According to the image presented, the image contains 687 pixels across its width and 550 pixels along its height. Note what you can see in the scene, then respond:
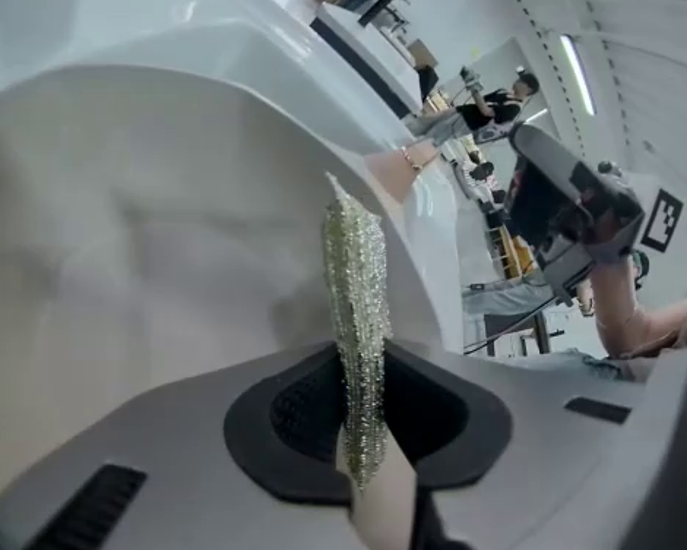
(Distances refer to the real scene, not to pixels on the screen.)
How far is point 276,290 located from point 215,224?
0.072 metres

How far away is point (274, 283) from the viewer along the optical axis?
0.590ft

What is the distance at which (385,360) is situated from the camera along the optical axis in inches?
3.67

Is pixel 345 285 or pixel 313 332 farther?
pixel 313 332

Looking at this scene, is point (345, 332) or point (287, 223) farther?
point (287, 223)

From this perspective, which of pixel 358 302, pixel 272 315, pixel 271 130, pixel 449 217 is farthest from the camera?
pixel 449 217

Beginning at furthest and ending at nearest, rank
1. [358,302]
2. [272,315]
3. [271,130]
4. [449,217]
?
[449,217] > [272,315] > [271,130] > [358,302]

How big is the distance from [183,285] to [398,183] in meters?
0.187

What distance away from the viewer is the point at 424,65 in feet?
7.324

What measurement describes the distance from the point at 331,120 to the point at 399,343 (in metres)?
0.236

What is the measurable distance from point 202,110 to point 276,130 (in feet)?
0.179

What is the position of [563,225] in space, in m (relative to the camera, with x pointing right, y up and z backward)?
(0.213, 0.039, -0.152)

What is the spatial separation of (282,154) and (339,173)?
1.78 inches

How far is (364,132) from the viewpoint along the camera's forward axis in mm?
220

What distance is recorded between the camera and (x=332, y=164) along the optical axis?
14.9 cm

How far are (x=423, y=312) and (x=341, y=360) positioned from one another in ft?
0.270

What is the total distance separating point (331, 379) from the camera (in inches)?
3.54

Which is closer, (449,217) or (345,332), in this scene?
(345,332)

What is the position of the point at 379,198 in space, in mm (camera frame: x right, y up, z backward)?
(27, 58, -157)

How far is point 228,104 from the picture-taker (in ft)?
0.378

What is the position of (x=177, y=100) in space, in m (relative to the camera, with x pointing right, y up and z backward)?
(-0.111, 0.106, -0.096)

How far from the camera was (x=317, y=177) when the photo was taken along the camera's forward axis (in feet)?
0.508

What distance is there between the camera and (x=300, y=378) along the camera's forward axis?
0.248 feet
